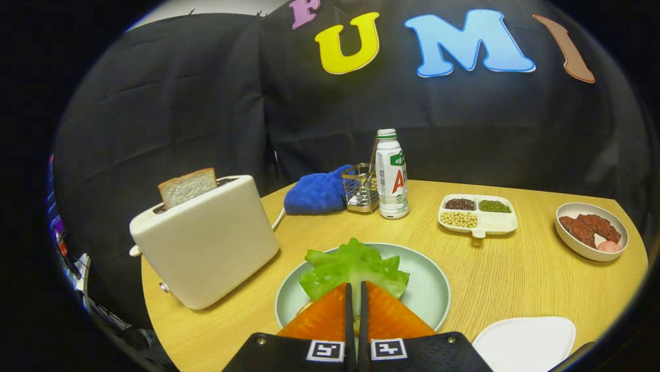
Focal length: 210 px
I want to know how far the toaster located at (207, 245) is from the camera. (Unit: cm) Use a full sentence.
=> Looking through the camera, the toaster located at (207, 245) is about 24.9 cm away.
Depth to the bottle located at (391, 177), please. (Unit: cm) Use a full sentence.
=> The camera is separated from the bottle located at (391, 177) by 39.7 cm.
What's the distance from my viewpoint to the table located at (520, 277)? (Unit: cm) Use a full sentence.
=> From the viewpoint of this photo, the table located at (520, 277) is 17.0 cm away.
Tell me the distance from the camera to the blue glove located at (316, 194). (Unit: cm) Use a full sentence.
=> By my estimate, the blue glove located at (316, 194) is 51.6 cm from the camera.
The divided dish located at (478, 214) — depth? (Unit: cm) Use a full sentence.
=> The distance between the lens and the divided dish located at (478, 214) is 34.3 cm.
What's the depth of the pale green plate located at (431, 287) in this frame? (Unit: cm) Use a full sentence.
=> The pale green plate located at (431, 287) has a depth from the camera of 20.3 cm.
For my depth test, please say which of the point at (212, 146) and the point at (425, 164) is the farther object. Use a full sentence.
=> Seen from the camera, of the point at (212, 146) and the point at (425, 164) the further one is the point at (212, 146).
